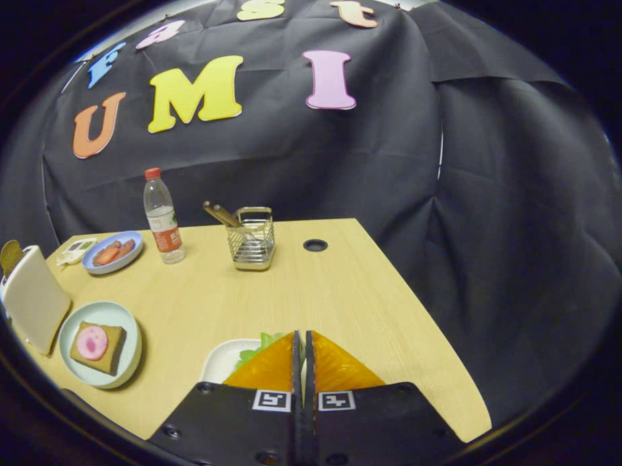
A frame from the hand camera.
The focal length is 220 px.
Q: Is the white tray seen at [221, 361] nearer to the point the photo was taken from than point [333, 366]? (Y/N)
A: N
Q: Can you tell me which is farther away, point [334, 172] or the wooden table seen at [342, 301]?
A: point [334, 172]
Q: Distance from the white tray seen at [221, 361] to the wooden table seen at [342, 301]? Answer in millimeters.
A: about 202 mm
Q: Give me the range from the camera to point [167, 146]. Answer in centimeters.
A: about 57.6 cm
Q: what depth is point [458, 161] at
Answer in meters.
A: about 0.570 m
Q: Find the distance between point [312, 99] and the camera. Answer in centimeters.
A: about 58.4 cm
